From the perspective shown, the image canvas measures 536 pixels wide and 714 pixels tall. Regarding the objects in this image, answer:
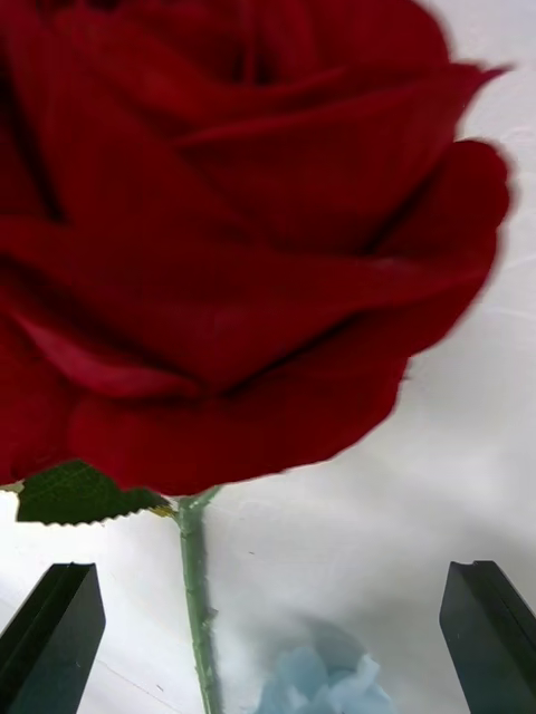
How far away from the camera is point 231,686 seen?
0.196m

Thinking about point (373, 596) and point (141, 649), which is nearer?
point (373, 596)

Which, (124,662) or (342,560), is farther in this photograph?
(124,662)

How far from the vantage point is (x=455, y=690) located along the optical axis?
15.3 cm

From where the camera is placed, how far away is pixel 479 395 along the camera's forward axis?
10.2cm

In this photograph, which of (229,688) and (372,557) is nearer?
(372,557)

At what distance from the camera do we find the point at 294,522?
0.138 m

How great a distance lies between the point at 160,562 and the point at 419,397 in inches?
4.76

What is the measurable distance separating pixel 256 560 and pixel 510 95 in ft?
0.479

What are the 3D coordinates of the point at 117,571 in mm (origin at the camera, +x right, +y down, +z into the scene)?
(-60, 88, 180)

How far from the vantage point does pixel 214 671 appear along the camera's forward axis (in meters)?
0.194

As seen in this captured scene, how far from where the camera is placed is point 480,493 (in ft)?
0.375

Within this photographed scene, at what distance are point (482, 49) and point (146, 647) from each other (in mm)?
245

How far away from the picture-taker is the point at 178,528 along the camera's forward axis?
0.511 ft

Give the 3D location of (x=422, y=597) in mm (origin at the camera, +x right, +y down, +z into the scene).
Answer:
(50, 75, 137)

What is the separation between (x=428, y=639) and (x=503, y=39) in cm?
16.5

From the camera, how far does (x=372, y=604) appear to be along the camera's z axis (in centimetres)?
14.5

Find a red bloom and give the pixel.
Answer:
[241, 223]
